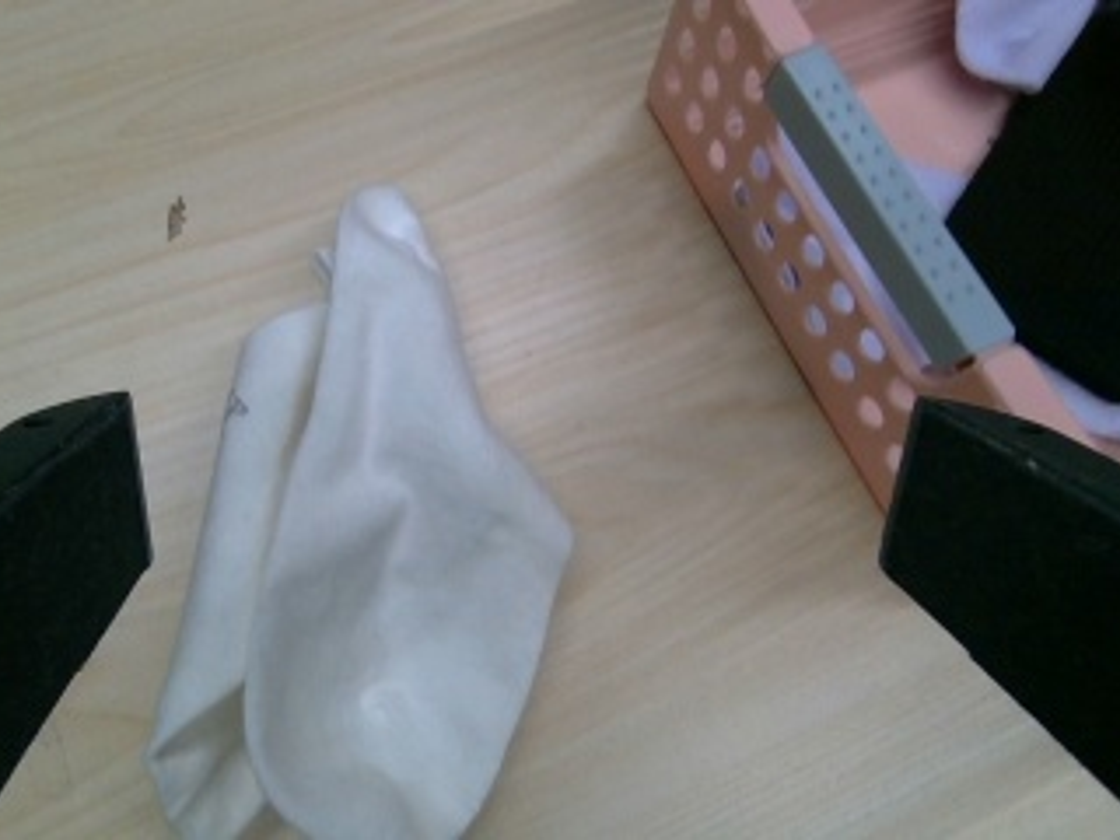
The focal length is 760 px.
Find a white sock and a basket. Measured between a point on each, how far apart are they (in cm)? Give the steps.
White sock: pixel (365, 558), depth ≈ 19.5 cm
Basket: pixel (771, 194), depth ≈ 21.5 cm
Offset across the image ≈ 15.0 cm
Depth offset = 21.5 − 19.5 = 2.0 cm
Total distance = √(offset across the image² + depth offset²) = √(15.0² + 2.0²) = 15.1 cm
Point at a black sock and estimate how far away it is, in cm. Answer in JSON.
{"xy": [1093, 211], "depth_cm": 23.6}
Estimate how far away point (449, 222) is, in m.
0.250
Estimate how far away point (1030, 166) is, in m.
0.244
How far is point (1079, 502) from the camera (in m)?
0.068
